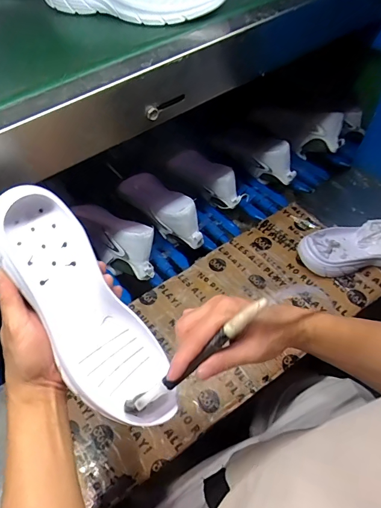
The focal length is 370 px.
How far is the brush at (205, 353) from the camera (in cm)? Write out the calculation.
Opposite edges: (127, 412), (269, 300)
True span across the line of sight: about 18.1 cm
Span in the image = sqrt((269 - 127)^2 + (412 - 300)^2) = 181 px
Distance from the camera = focal length * true span / span in the image = 370 * 18.1 / 181 = 37.0 cm
